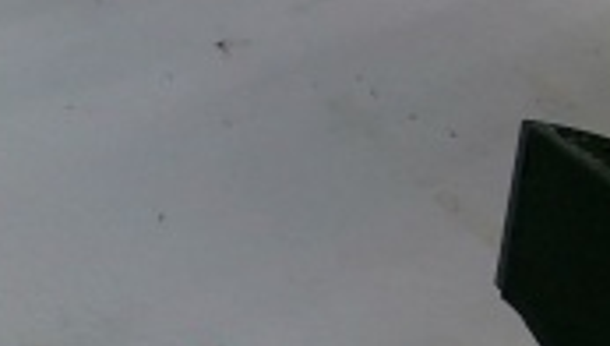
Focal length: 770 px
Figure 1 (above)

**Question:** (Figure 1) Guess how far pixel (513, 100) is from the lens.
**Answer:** 29.0 centimeters.

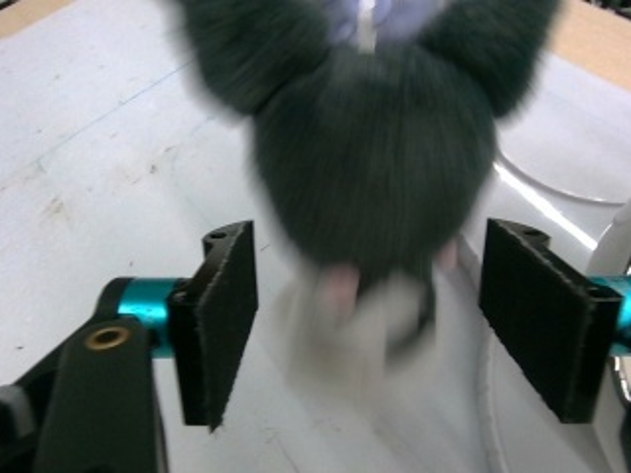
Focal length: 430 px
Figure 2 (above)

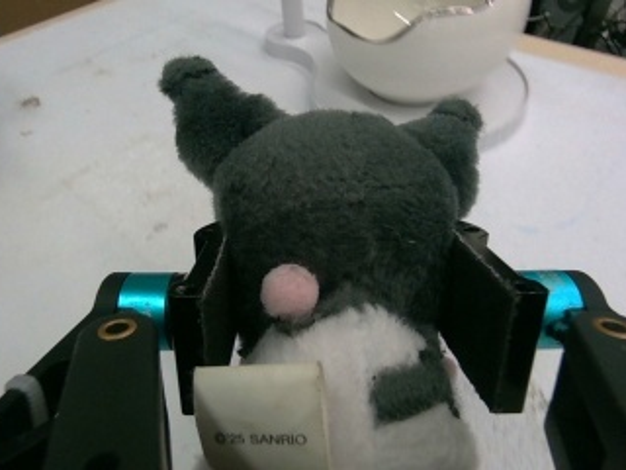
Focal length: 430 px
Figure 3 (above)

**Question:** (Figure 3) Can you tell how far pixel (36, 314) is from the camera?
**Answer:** 22.4 centimeters.

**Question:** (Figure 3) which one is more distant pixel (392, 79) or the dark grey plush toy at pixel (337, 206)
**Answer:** Pixel (392, 79).

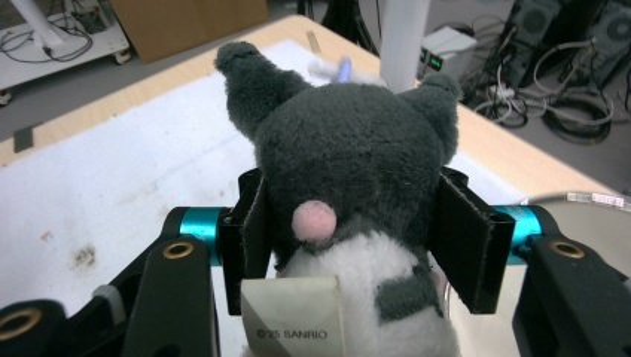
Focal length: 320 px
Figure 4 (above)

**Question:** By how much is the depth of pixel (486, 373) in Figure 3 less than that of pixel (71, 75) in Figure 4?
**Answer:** 162.3 centimeters.

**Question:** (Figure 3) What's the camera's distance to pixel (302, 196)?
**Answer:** 7.3 centimeters.

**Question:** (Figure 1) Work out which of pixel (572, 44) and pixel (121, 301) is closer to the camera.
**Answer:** Pixel (121, 301).

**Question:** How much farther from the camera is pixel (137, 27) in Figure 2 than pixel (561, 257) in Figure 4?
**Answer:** 24.2 centimeters.

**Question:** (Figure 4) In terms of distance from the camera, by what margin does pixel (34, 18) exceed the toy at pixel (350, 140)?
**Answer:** 153.6 centimeters.

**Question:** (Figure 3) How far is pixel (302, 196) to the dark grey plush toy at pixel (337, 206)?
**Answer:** 0.6 centimeters.

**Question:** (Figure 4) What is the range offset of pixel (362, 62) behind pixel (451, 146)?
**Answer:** 34.6 centimeters.

